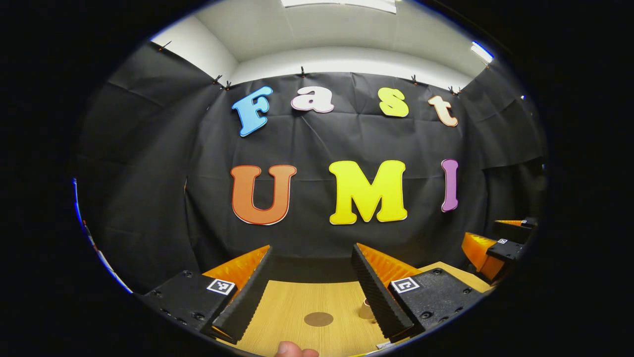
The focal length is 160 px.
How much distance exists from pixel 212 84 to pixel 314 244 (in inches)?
45.13

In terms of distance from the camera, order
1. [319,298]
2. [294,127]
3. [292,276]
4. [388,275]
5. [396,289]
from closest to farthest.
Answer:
[396,289]
[388,275]
[319,298]
[292,276]
[294,127]

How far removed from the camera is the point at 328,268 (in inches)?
19.79

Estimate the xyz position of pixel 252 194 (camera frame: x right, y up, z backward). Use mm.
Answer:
(-243, -60, -556)

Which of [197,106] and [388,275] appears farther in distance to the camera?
[197,106]

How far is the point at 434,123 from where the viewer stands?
64.4cm

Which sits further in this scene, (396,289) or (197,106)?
(197,106)

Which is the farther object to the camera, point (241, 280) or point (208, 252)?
point (208, 252)

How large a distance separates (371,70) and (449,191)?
104.3 centimetres

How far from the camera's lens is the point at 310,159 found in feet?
1.904

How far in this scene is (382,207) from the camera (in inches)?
21.01

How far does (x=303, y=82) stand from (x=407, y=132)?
617mm

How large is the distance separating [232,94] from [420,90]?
1.200 metres

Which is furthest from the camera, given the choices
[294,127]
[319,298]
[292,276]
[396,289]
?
[294,127]

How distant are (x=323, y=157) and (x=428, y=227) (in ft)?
1.860

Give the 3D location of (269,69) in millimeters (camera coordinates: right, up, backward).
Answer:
(-330, 879, -800)

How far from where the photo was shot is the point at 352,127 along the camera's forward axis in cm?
61.8

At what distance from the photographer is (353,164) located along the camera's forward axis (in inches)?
22.17

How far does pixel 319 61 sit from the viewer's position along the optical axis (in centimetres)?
83.3

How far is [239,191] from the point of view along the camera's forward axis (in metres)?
0.556

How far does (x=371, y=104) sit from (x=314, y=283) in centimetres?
96.4

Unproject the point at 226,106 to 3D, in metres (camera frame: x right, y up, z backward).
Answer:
(-0.492, 0.457, -0.662)

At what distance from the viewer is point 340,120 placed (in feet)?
2.062
